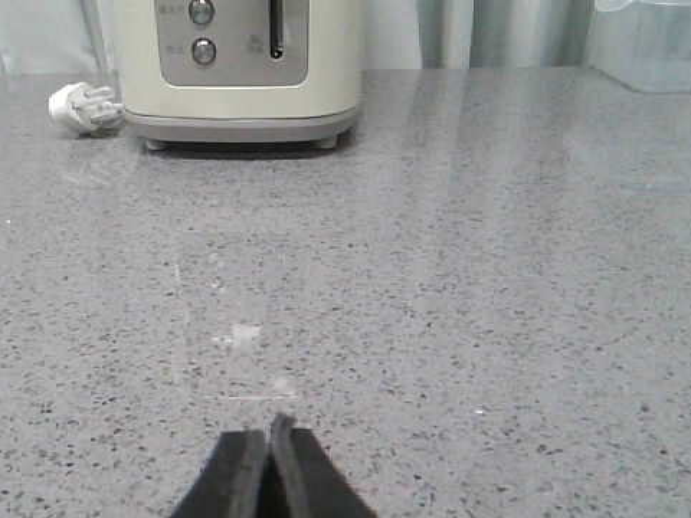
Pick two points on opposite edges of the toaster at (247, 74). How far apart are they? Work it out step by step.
True size ≈ 14.1 cm
Edges: (120, 74), (360, 74)
Size in the image = 360 - 120 = 240 px
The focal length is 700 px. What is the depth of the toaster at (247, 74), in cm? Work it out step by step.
Depth = focal length × true size / size in the image = 700 × 14.1 / 240 = 41.1 cm
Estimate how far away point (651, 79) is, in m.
0.533
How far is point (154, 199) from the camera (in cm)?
37.7
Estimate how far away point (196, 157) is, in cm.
43.6
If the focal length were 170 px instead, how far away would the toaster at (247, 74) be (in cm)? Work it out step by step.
Depth = focal length × true size / size in the image = 170 × 14.1 / 240 = 10.0 cm
